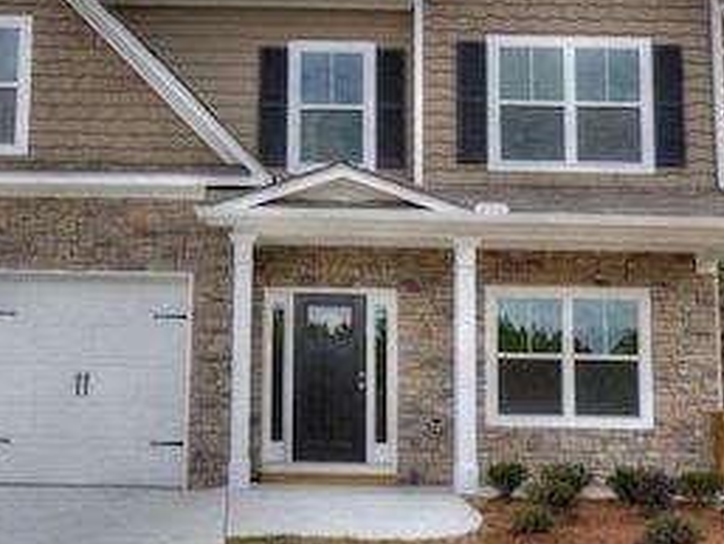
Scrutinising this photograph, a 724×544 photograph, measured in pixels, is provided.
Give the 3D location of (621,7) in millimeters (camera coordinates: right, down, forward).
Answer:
(3006, -3129, 11870)

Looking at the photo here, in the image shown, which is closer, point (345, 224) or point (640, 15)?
point (345, 224)

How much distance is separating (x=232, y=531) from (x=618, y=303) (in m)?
5.76

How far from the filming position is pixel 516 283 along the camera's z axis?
11.2m

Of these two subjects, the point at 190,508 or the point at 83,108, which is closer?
the point at 190,508

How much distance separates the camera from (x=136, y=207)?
1002 cm

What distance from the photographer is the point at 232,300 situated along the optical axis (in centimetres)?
995

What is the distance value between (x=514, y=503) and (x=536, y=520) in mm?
1591

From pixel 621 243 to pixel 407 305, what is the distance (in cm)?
237

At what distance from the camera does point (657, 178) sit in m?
11.6

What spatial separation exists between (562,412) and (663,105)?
378cm

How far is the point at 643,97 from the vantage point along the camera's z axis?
1171cm

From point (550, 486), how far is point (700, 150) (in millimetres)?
5045

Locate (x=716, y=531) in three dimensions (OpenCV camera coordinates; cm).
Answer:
(297, 221, 851)

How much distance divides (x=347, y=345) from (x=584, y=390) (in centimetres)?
270

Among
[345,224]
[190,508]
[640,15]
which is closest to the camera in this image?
[190,508]

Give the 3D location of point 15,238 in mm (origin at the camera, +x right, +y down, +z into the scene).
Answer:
(-3710, -362, 9806)

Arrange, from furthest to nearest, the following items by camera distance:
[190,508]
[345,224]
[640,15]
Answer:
[640,15], [345,224], [190,508]

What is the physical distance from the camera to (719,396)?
37.1 ft

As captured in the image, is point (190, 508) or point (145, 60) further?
point (145, 60)

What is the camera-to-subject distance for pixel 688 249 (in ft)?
36.4

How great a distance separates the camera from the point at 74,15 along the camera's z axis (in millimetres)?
10274

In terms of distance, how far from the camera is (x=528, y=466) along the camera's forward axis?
35.2ft
